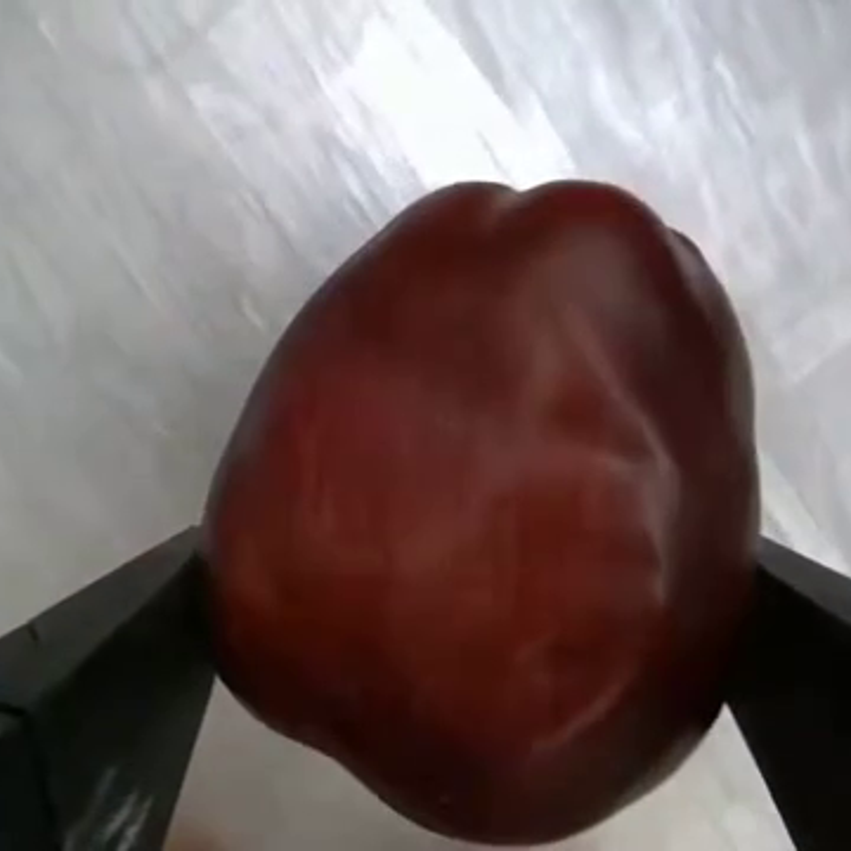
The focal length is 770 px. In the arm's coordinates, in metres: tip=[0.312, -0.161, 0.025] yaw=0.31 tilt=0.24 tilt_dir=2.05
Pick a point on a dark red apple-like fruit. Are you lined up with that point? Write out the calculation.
Dark red apple-like fruit: at (485, 495)
Going straight down, the gripper lands at: (458, 561)
Gap right in the picture ≈ 0.001 m
Gap up in the picture ≈ 0.016 m
Picture right, in the arm's axes = (cos(yaw), sin(yaw)) = (cos(0.31), sin(0.31)) = (0.952, 0.305)
Picture up, in the arm's axes = (-sin(yaw), cos(yaw)) = (-0.305, 0.952)
Move = gap right × picture right + gap up × picture up = 0.001 × (0.952, 0.305) + 0.016 × (-0.305, 0.952) = (-0.004, 0.016) m
New position = tip + move = (0.312, -0.161) + (-0.004, 0.016) = (0.308, -0.145) m
Distance to move = √((-0.004)² + 0.016²) = 0.016 m
Lined up (within 0.02 m)? 0.016 < 0.02, so yes
